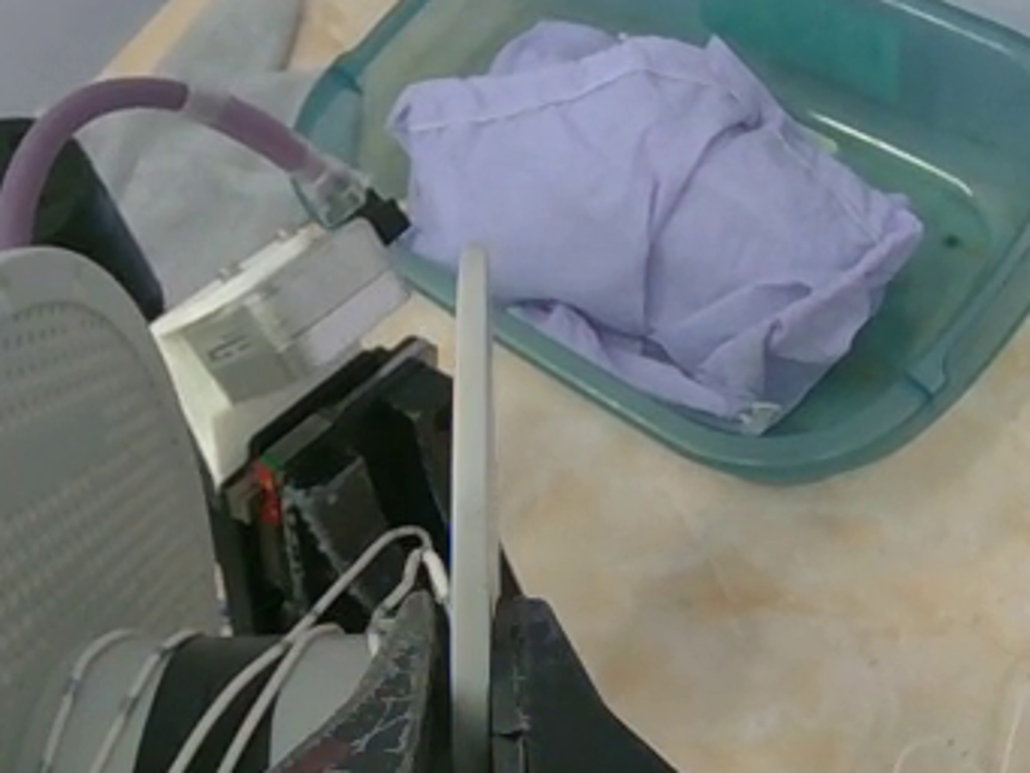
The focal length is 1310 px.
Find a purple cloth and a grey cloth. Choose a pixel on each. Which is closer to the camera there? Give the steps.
Purple cloth: at (699, 252), depth ~ 59.0 cm
Grey cloth: at (209, 200), depth ~ 76.8 cm
Compare the depths: 59.0 < 76.8
Closer: purple cloth
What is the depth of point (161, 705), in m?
0.175
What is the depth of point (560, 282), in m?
0.612
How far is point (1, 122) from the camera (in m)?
0.361
